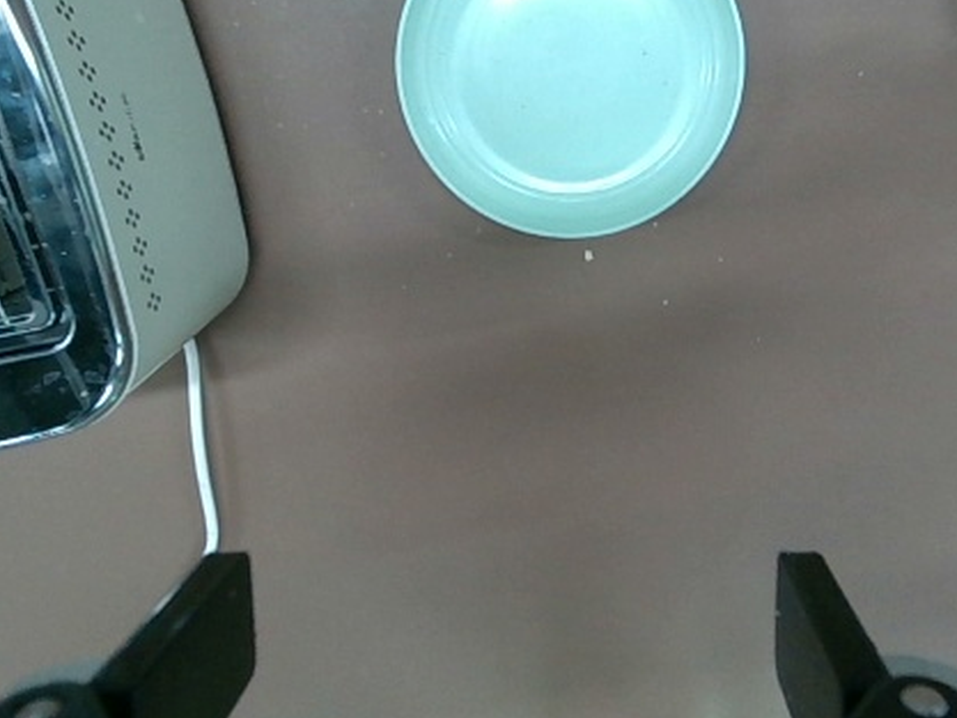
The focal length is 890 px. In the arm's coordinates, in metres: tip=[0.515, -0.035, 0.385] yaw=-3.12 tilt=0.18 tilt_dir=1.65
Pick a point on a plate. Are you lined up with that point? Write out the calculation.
Plate: at (570, 28)
Spot straight below the gripper: (549, 167)
Error right in the image: about 0.014 m
Error up in the image: about 0.081 m
Image right, in the arm's axes = (cos(yaw), sin(yaw)) = (cos(-3.12), sin(-3.12)) = (-1.000, -0.022)
Image up, in the arm's axes = (-sin(yaw), cos(yaw)) = (0.022, -1.000)
Move = error right * image right + error up * image up = 0.014 * (-1.000, -0.022) + 0.081 * (0.022, -1.000) = (-0.012, -0.081) m
New position = tip + move = (0.515, -0.035) + (-0.012, -0.081) = (0.503, -0.116) m
Length of the move = sqrt((-0.012)^2 + (-0.081)^2) = 0.082 m
Lined up (within 0.02 m)? 0.082 >= 0.02, so no
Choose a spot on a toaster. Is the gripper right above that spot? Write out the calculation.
Toaster: at (28, 122)
Spot straight below the gripper: (549, 167)
Error right in the image: about -0.203 m
Error up in the image: about 0.057 m
Image right, in the arm's axes = (cos(yaw), sin(yaw)) = (cos(-3.12), sin(-3.12)) = (-1.000, -0.022)
Image up, in the arm's axes = (-sin(yaw), cos(yaw)) = (0.022, -1.000)
Move = error right * image right + error up * image up = -0.203 * (-1.000, -0.022) + 0.057 * (0.022, -1.000) = (0.204, -0.053) m
New position = tip + move = (0.515, -0.035) + (0.204, -0.053) = (0.719, -0.088) m
Length of the move = sqrt(0.204^2 + (-0.053)^2) = 0.211 m
Lined up (within 0.02 m)? 0.211 >= 0.02, so no
